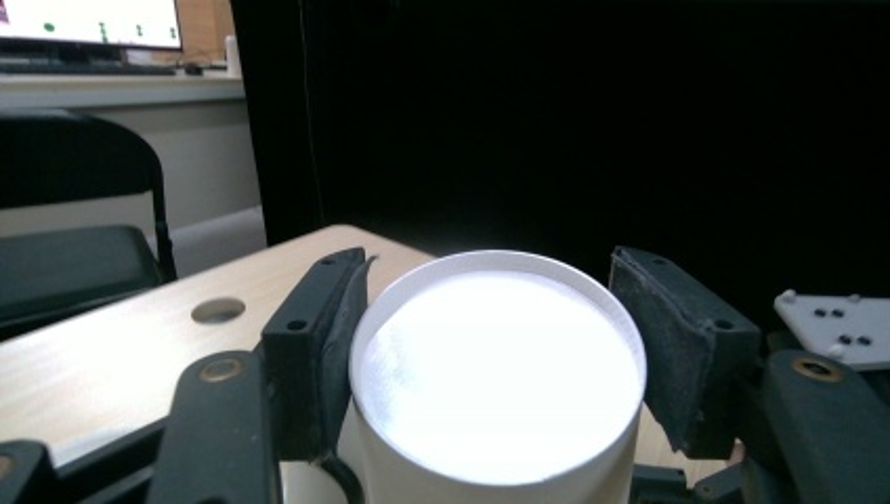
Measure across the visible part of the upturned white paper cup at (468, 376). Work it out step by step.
True size ≈ 5.1 cm
Edges: (349, 376), (645, 376)
Size in the image = 645 - 349 = 296 px
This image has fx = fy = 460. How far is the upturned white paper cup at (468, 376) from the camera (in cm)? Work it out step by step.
Distance = focal length · true size / size in the image = 460 · 5.1 / 296 = 7.9 cm
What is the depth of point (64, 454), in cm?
29.7
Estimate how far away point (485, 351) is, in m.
0.084
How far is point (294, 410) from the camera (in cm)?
7.3
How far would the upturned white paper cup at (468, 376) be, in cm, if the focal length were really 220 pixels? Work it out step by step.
Distance = focal length · true size / size in the image = 220 · 5.1 / 296 = 3.8 cm
